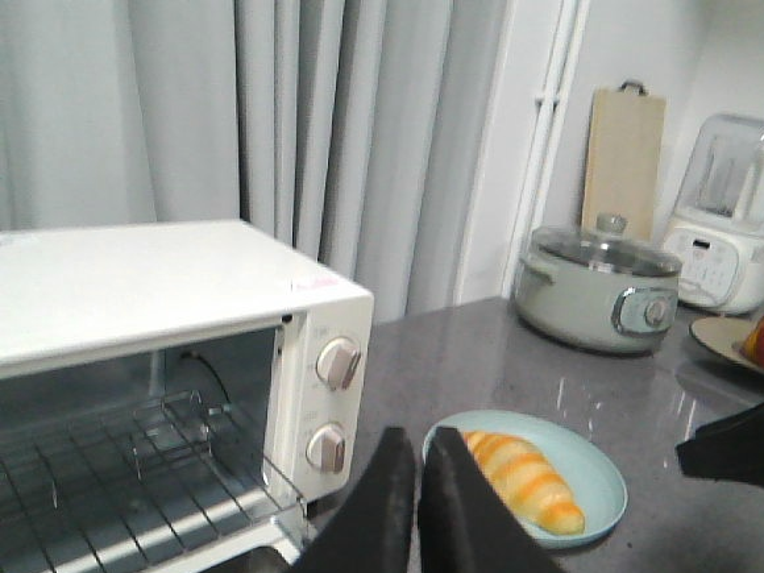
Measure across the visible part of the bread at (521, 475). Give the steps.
Actual size ≈ 13.4 cm
Edge pixels: (485, 432), (570, 534)
Size in pixels = √((570 - 485)² + (534 - 432)²) = 133 px
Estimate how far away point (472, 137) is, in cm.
100.4
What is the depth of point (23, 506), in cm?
45.8
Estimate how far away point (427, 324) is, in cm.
100.1
